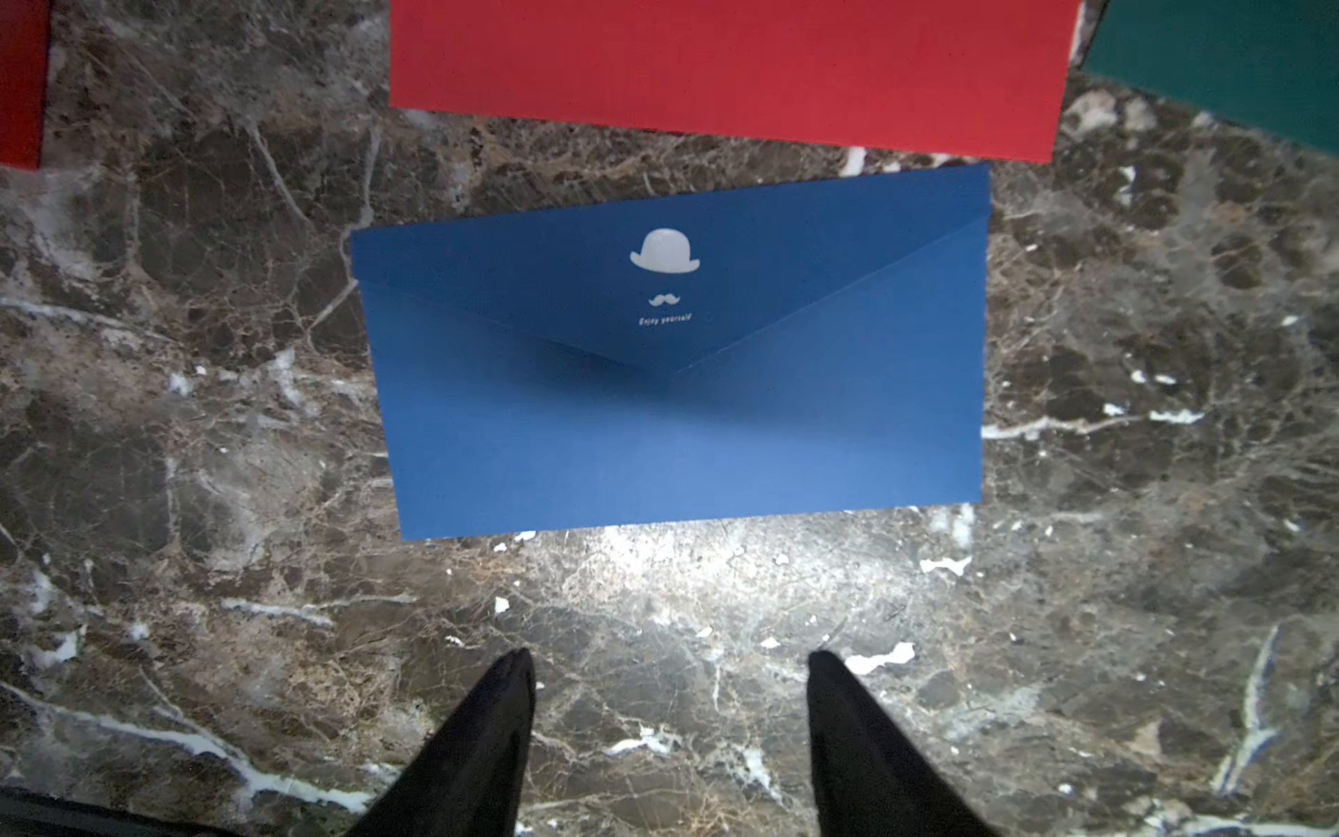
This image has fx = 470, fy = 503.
what is distance between the plain blue envelope located at (680, 421) and the bare marble tabletop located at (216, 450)
1. 18.2 cm 2. 29.8 cm
1.
I'd like the real length of the plain blue envelope, please.
1. 11.5 cm 2. 22.0 cm
2.
What is the distance between the camera and the plain blue envelope?
1. 17.3 cm 2. 12.3 cm
1.
